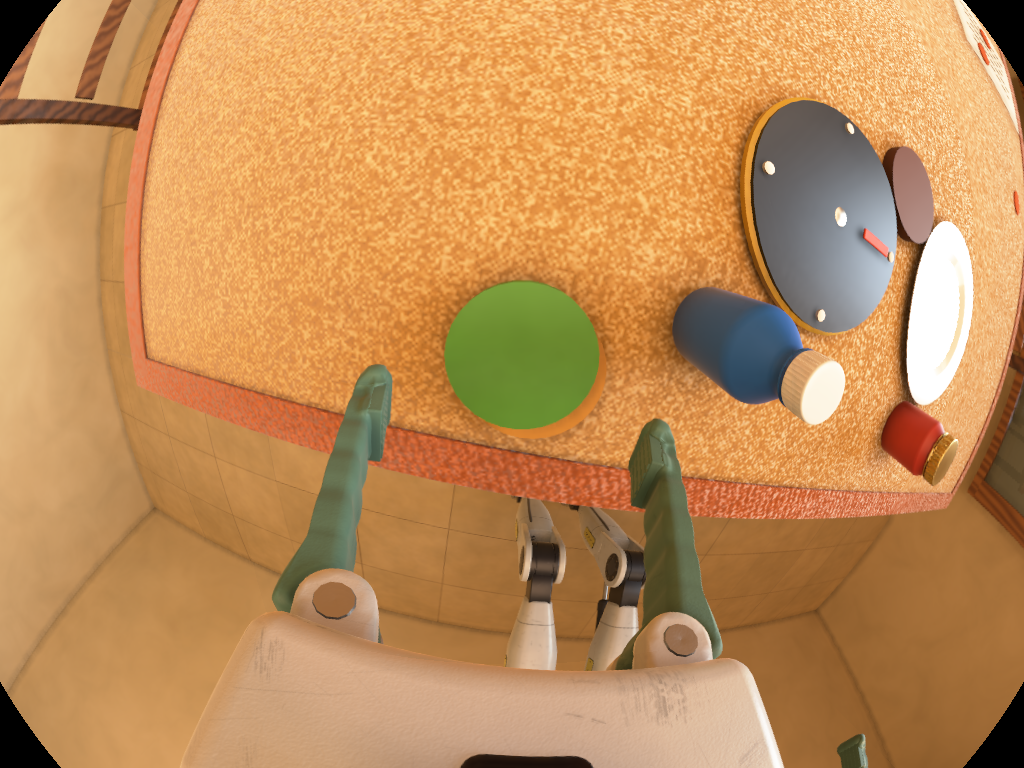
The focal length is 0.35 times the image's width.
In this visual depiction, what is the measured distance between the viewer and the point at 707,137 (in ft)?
0.61

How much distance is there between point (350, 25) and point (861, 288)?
1.559 ft

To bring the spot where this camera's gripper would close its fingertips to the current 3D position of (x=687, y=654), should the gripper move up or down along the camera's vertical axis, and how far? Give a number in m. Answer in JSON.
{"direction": "down", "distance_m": 0.042}

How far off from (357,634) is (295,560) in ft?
0.08

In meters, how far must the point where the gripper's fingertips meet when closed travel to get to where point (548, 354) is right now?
0.06

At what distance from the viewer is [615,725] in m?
0.04

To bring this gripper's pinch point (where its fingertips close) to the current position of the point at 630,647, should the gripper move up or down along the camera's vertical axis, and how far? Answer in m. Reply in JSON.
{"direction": "down", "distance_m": 0.047}

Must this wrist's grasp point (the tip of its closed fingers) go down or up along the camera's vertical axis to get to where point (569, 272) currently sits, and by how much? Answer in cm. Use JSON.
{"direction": "up", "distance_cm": 9.3}

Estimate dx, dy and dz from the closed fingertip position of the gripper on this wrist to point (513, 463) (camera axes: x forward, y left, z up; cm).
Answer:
(10.5, 0.1, -4.5)

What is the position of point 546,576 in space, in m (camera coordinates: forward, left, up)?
(0.664, -0.071, -0.399)

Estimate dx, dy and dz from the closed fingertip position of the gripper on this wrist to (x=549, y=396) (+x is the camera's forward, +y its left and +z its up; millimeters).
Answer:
(55, -22, 10)

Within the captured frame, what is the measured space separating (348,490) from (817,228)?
0.34m

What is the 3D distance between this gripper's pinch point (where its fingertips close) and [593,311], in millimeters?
107

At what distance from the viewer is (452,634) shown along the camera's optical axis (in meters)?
1.58

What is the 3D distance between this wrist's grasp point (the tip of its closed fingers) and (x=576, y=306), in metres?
0.08

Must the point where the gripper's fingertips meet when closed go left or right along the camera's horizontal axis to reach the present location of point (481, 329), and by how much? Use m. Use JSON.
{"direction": "left", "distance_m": 0.021}

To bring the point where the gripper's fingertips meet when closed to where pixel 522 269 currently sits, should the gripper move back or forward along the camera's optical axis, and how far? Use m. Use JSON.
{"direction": "forward", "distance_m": 0.054}

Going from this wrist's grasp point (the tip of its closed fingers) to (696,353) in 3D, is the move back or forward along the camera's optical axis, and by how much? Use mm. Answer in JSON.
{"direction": "forward", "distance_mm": 26}

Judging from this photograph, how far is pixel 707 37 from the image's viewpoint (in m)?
0.15

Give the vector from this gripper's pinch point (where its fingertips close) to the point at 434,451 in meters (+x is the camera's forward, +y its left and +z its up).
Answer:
(0.103, 0.064, -0.036)
